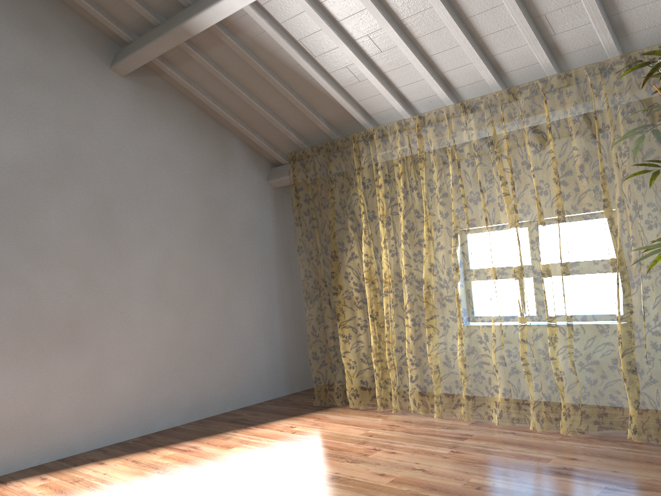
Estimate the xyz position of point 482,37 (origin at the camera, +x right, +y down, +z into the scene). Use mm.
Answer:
(1103, -1529, 4154)

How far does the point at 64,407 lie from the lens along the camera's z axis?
4510 millimetres

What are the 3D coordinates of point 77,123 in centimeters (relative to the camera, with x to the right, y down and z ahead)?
(-213, -104, 481)

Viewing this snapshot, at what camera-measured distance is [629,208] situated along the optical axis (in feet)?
32.8

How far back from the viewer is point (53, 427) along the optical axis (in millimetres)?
4435

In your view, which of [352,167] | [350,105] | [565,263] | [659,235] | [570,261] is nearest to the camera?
[350,105]

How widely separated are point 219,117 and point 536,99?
8153 millimetres

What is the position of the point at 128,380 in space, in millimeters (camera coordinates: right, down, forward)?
(-1743, 1137, 4931)

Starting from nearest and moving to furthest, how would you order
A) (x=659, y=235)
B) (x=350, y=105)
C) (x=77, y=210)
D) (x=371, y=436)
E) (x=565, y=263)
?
(x=371, y=436)
(x=77, y=210)
(x=350, y=105)
(x=659, y=235)
(x=565, y=263)

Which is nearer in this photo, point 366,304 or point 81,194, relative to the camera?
point 81,194

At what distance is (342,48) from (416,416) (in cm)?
310

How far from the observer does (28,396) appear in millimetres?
4316

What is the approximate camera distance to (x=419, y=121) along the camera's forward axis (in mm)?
13827

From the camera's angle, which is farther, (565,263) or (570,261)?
(565,263)

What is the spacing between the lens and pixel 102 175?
4940 mm

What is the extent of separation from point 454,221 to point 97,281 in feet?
56.0

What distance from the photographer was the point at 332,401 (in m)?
15.2

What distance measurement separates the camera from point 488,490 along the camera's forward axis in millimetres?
3136

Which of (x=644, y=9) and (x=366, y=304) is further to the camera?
(x=366, y=304)

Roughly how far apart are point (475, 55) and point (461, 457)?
9.33ft

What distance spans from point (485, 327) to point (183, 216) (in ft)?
29.5

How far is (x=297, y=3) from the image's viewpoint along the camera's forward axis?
168 inches

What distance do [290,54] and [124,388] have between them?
3.14 m
